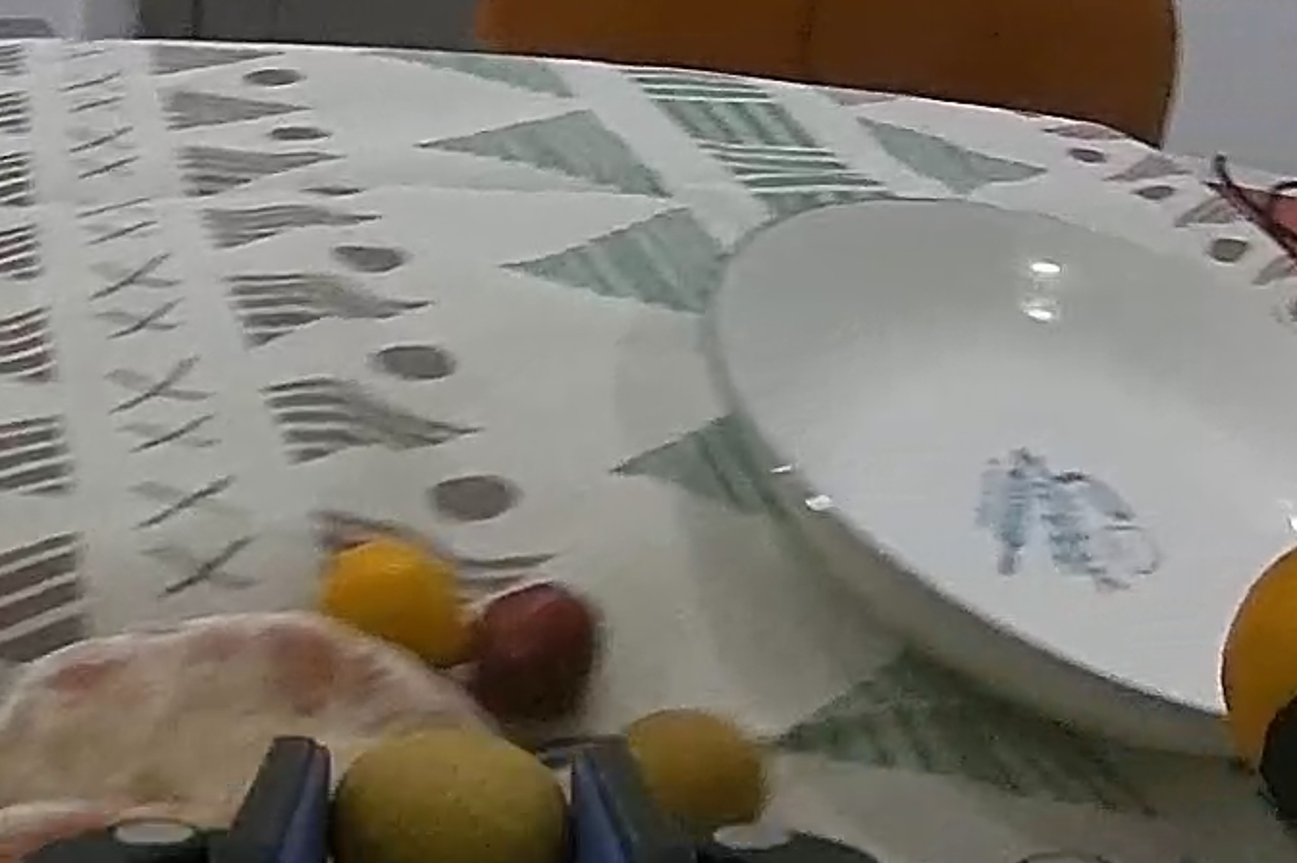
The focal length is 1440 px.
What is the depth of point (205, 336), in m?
0.335
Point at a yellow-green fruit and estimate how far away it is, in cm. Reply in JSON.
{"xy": [448, 819], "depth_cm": 13.0}
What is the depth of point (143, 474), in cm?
28.9
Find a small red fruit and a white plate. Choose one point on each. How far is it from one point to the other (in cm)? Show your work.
Small red fruit: at (532, 638), depth ≈ 24.9 cm
White plate: at (1026, 428), depth ≈ 35.8 cm
Gap in the image plane ≈ 14.2 cm
Depth gap = 35.8 − 24.9 = 10.9 cm
Straight-line distance = √(gap in the image plane² + depth gap²) = √(14.2² + 10.9²) = 17.9 cm
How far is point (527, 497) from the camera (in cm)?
30.7
